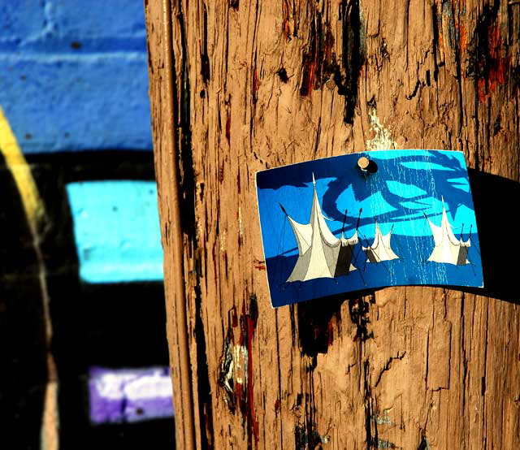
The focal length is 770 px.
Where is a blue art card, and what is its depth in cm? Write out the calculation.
Location: (367, 223)
Opposite edges: (262, 233), (473, 215)
Size in pixels = √((473 - 262)² + (233 - 215)²) = 212 px
True size ≈ 8.5 cm
Depth = focal length · true size / size in pixels = 770 · 8.5 / 212 = 30.9 cm
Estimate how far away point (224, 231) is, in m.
0.322
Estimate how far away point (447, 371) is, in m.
0.316
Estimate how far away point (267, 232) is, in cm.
31.1
